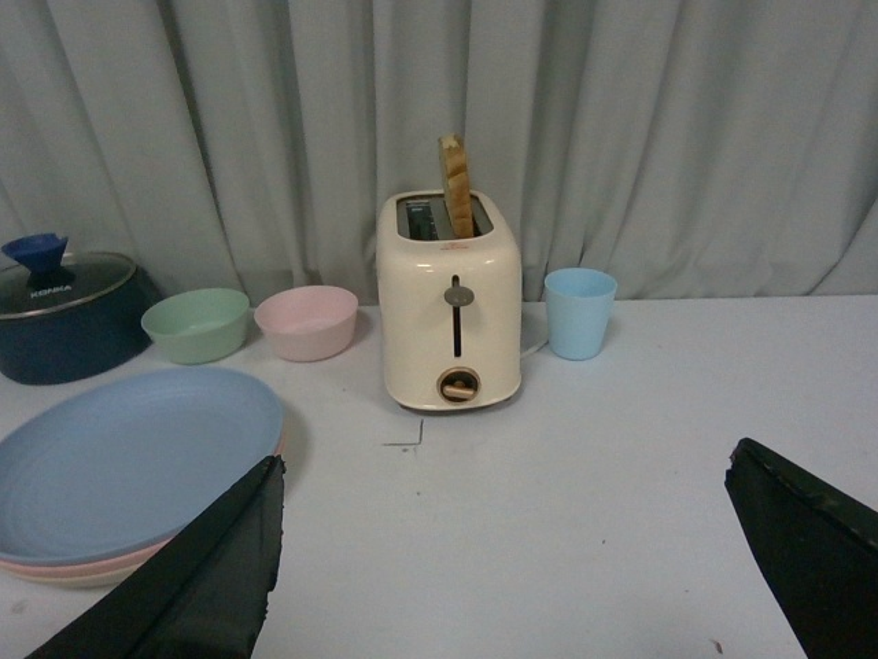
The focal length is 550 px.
[request] Looking at this picture, how long is the cream toaster at (449, 288)? Roughly is fine. Answer in a sentence.
[reply] I'd guess 201 millimeters.
[request] Can you estimate how wide the cream toaster at (449, 288) actually is? Roughly is fine. Tell me briefly.
[reply] roughly 125 millimeters
[request] how far apart the cream toaster at (449, 288) and the blue plate at (104, 474)
Roughly is fine. Tell me briefly.
[reply] Around 334 millimeters, point to point.
[request] Tell me which of the cream toaster at (449, 288) and the small green bowl at (194, 315) sits nearer to the lens. Answer in a sentence.
[reply] Pretty sure it's the cream toaster.
